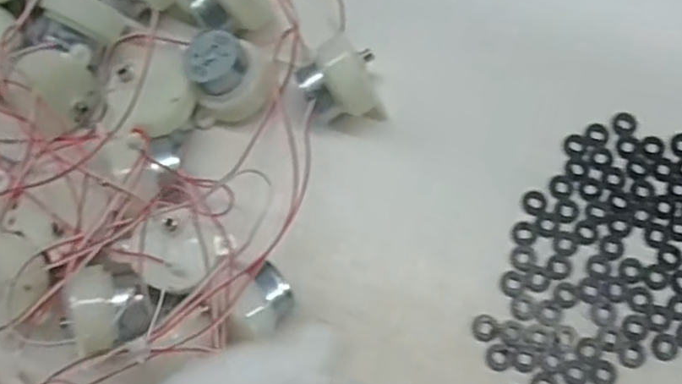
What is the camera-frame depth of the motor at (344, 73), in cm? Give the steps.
Edges: (294, 78), (373, 78)
Real size parallel to the image plane ≈ 3.2 cm
Apparent size = 373 − 294 = 79 px
Focal length ≈ 670 px
Distance = focal length × real size ÷ apparent size = 670 × 3.2 ÷ 79 = 27.1 cm
